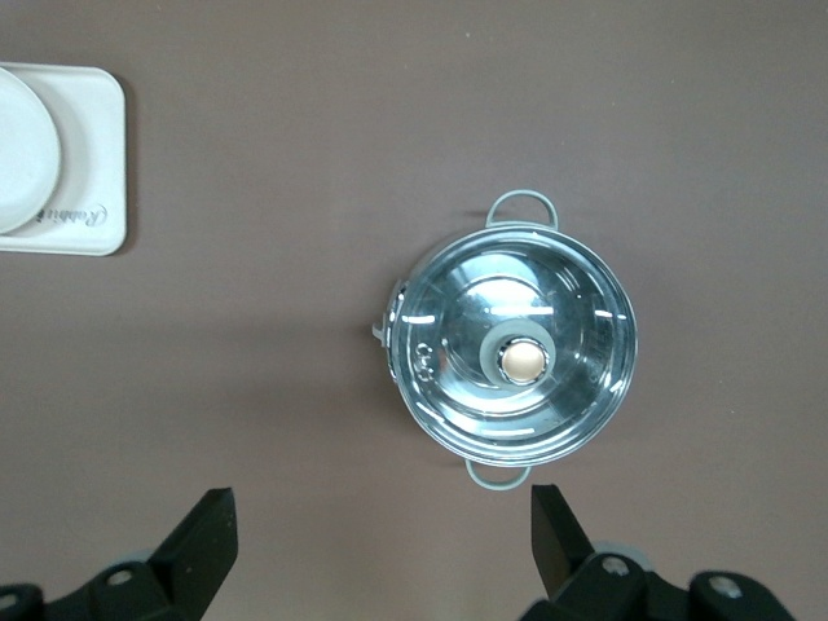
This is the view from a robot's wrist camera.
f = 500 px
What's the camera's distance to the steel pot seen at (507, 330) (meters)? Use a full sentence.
The estimated depth of the steel pot seen at (507, 330) from the camera is 0.454 m.
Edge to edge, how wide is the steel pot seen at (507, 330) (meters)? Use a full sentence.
The physical width of the steel pot seen at (507, 330) comes out to 0.242 m.
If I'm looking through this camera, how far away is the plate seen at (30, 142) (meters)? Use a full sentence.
The distance between the lens and the plate seen at (30, 142) is 0.605 m.
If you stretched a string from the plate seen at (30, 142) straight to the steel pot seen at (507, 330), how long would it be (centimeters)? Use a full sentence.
The direct distance between the plate seen at (30, 142) and the steel pot seen at (507, 330) works out to 61.6 cm.
